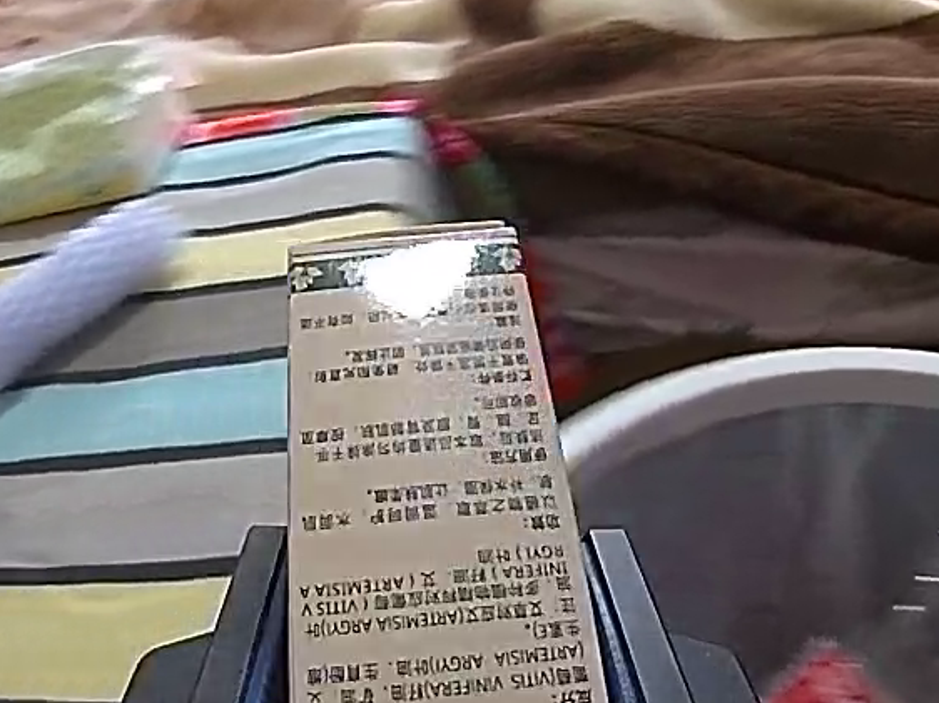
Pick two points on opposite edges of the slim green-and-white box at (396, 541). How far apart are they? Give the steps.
Physical size ≈ 2.9 cm
Edge pixels: (289, 557), (575, 516)
Apparent size = √((575 - 289)² + (557 - 516)²) = 289 px
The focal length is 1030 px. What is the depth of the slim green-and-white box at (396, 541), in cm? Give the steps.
Depth = focal length × physical size / apparent size = 1030 × 2.9 / 289 = 10.3 cm
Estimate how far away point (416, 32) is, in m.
0.761
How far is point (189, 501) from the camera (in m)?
0.316
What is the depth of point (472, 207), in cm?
56.2
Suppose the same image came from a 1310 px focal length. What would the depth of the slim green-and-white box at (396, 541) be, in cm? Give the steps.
Depth = focal length × physical size / apparent size = 1310 × 2.9 / 289 = 13.1 cm
